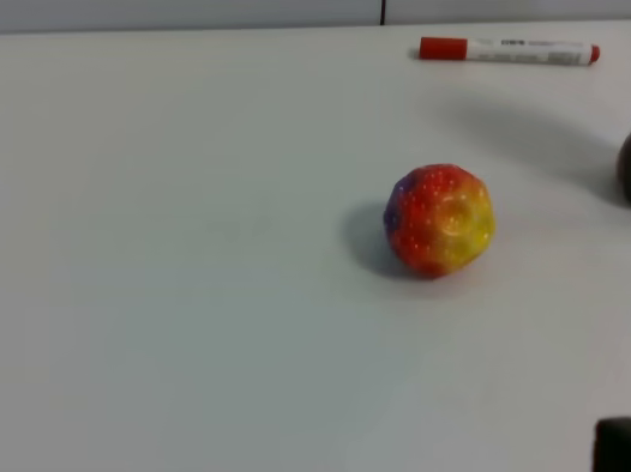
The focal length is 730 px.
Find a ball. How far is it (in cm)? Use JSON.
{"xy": [438, 221], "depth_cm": 42.7}
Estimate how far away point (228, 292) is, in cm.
46.1
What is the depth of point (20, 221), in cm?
51.0
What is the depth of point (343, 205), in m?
0.51
